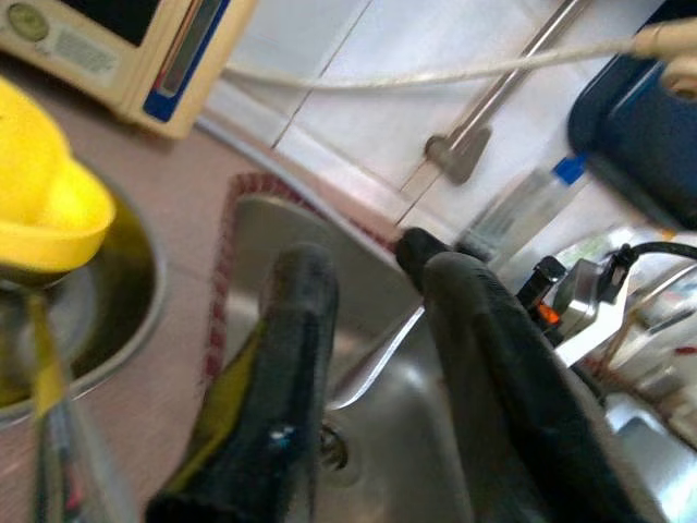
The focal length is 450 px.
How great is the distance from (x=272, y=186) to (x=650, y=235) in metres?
0.516

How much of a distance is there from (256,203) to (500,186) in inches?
13.06

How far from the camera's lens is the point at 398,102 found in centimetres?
48.0

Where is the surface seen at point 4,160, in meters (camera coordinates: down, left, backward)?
(-0.036, 0.122, -0.155)

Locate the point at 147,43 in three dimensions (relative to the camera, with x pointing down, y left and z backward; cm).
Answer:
(-13.0, 12.0, -26.0)

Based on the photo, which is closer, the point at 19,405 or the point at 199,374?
the point at 19,405

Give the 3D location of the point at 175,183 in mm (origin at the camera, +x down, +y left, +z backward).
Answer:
(-54, 121, -304)

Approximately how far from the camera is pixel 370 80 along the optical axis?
0.456m

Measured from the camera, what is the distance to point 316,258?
0.324 ft

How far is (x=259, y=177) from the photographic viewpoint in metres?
0.408

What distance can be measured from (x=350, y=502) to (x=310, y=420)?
1.343 feet

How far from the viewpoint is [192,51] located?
0.271m

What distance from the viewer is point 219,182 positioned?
1.143ft

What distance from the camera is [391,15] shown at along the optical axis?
42.9 centimetres

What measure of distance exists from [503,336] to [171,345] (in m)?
0.172

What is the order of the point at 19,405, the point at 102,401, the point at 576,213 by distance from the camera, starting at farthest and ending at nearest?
the point at 576,213 → the point at 102,401 → the point at 19,405

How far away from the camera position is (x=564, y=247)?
61.7 centimetres

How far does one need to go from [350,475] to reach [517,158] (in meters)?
0.418

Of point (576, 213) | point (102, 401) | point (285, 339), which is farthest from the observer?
point (576, 213)

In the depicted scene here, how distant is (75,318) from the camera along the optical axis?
0.171 meters

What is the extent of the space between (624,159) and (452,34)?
0.245 metres

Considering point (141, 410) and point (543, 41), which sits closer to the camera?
point (141, 410)

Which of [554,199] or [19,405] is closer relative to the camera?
[19,405]
